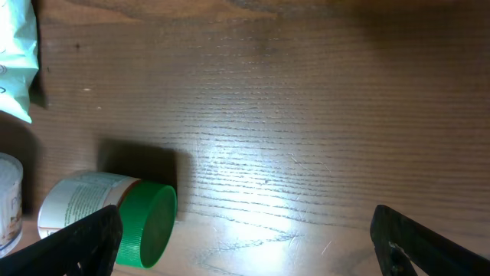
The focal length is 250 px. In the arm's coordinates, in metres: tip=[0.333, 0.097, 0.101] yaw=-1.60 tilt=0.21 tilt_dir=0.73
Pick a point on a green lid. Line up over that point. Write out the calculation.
Green lid: at (148, 205)
Where the gripper would land: (263, 142)
Offset right in the image ≈ -0.081 m
Offset up in the image ≈ -0.039 m
Image right, in the arm's axes = (cos(yaw), sin(yaw)) = (cos(-1.60), sin(-1.60)) = (-0.029, -1.000)
Image up, in the arm's axes = (-sin(yaw), cos(yaw)) = (1.000, -0.029)
Move = offset right × image right + offset up × image up = -0.081 × (-0.029, -1.000) + (-0.039) × (1.000, -0.029) = (-0.037, 0.082) m
Target = tip + move = (0.333, 0.097) + (-0.037, 0.082) = (0.296, 0.179) m
Distance to move = √((-0.037)² + 0.082²) = 0.090 m
Already lined up (within 0.02 m)? 0.090 ≥ 0.02, so no
